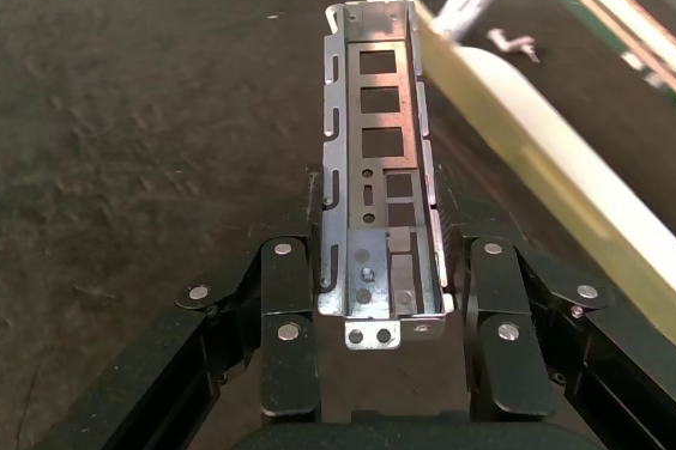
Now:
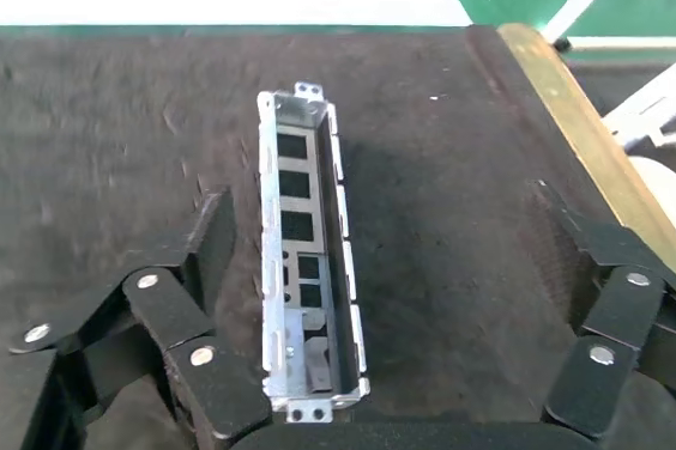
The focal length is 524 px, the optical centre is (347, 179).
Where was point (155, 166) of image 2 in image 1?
[28, 107]
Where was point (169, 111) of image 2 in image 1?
[29, 60]
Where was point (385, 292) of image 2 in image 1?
[258, 173]
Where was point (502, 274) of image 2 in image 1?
hidden
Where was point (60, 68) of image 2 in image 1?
out of view
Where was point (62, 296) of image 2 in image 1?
out of view
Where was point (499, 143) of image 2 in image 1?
hidden
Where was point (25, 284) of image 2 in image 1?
out of view
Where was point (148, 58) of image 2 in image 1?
out of view
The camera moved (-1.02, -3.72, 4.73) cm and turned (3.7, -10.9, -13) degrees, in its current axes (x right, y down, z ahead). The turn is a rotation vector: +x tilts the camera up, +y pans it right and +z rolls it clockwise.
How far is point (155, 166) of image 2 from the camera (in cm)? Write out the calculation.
Same point in image 1: (28, 107)
Lens distortion: small
Without the rotation = (28, 107) rotated by (-3.7, 10.9, 13) degrees = (171, 93)
Shift in y = 93 − 166 = -73 px
Pixels from centre = 93 − 179 = -86 px
Depth = (focal length × move down − pixels from centre × move ahead) / shift = (524 × (-3.72) − (-86) × 4.73) / (-73) = (-1949.28 − (-406.78)) / (-73) = -1542.5 / (-73) = 21.1 cm
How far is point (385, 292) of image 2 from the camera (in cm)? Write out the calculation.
Same point in image 1: (258, 173)
Lens distortion: small
Without the rotation = (258, 173) rotated by (-3.7, 10.9, 13) degrees = (357, 198)
Shift in y = 198 − 292 = -94 px
Pixels from centre = 198 − 179 = 19 px
Depth = (focal length × move down − pixels from centre × move ahead) / shift = (524 × (-3.72) − 19 × 4.73) / (-94) = (-1949.28 − 89.87) / (-94) = -2039.15 / (-94) = 21.7 cm
